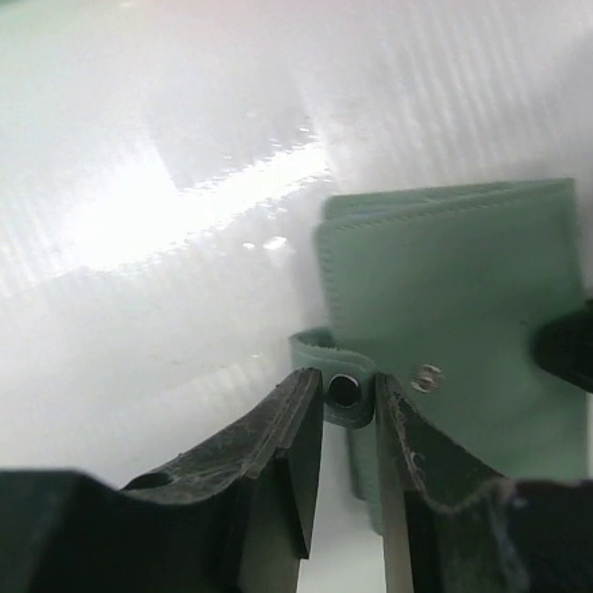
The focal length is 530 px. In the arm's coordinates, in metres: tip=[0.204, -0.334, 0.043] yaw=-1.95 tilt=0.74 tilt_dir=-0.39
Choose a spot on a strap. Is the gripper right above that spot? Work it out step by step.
Strap: at (318, 354)
Where the gripper would land: (346, 378)
Offset right in the picture ~ -0.008 m
Offset up in the picture ~ 0.007 m
Picture right, in the arm's axes = (cos(yaw), sin(yaw)) = (cos(-1.95), sin(-1.95)) = (-0.370, -0.929)
Picture up, in the arm's axes = (-sin(yaw), cos(yaw)) = (0.929, -0.370)
Move = offset right * picture right + offset up * picture up = -0.008 * (-0.370, -0.929) + 0.007 * (0.929, -0.370) = (0.009, 0.005) m
New position = tip + move = (0.204, -0.334) + (0.009, 0.005) = (0.213, -0.329) m
Length of the move = sqrt(0.009**2 + 0.005**2) = 0.010 m
Lined up (within 0.02 m)? 0.010 < 0.02, so yes
